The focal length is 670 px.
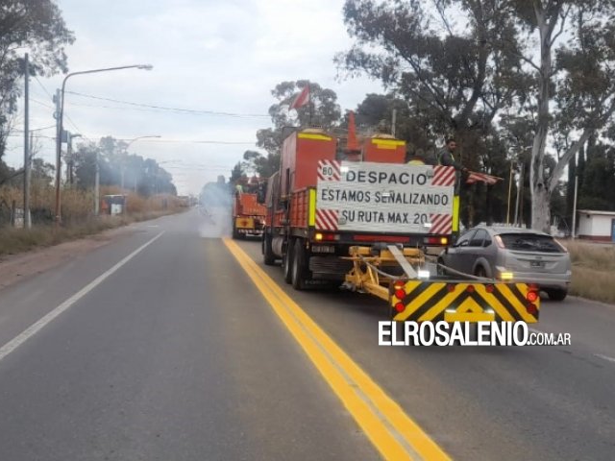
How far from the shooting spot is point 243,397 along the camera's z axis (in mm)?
5642

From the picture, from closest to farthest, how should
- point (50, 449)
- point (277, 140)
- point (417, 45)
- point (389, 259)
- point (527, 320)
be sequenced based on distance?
point (50, 449) → point (527, 320) → point (389, 259) → point (417, 45) → point (277, 140)

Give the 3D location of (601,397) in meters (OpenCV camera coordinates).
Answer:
(2.64, 1.50, 6.02)

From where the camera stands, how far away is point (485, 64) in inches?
1086

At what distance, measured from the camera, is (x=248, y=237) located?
111 ft

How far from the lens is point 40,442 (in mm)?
4559

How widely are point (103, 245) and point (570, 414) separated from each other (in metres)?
22.4

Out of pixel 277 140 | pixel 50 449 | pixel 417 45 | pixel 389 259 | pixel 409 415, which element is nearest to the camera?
pixel 50 449

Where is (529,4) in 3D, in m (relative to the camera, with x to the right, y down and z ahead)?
(7.08, -7.20, 21.30)

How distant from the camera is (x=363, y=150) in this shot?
13.9 m

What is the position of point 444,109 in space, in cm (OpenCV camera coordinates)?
(603, -531, 2946)

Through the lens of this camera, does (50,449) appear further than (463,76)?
No

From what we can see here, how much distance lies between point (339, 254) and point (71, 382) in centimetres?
628

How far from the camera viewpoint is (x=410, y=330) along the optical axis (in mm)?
8021

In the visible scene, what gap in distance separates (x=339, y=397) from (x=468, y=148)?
2557cm

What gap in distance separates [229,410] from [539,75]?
20885mm

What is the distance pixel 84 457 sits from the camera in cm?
430

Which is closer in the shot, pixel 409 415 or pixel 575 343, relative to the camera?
pixel 409 415

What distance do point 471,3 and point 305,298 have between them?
16997mm

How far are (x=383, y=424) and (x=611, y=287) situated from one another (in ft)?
35.0

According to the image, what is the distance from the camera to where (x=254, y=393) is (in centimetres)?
575

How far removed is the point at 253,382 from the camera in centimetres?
609

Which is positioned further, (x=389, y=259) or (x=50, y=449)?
(x=389, y=259)
